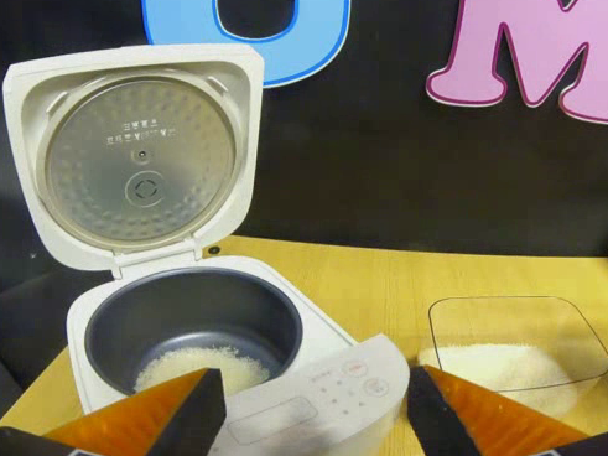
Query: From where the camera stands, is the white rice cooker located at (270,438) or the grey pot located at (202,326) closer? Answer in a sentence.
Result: It's the white rice cooker.
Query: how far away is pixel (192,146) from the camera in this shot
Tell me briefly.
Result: 36.8 centimeters or so.
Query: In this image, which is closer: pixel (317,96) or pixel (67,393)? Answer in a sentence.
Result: Pixel (67,393) is closer.
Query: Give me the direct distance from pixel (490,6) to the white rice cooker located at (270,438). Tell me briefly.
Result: Roughly 54.2 centimeters.
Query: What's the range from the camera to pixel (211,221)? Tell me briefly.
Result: 43.3 centimeters, roughly.
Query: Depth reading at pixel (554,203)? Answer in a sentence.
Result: It's about 58.7 centimeters away.
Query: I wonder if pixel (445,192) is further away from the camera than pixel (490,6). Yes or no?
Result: Yes
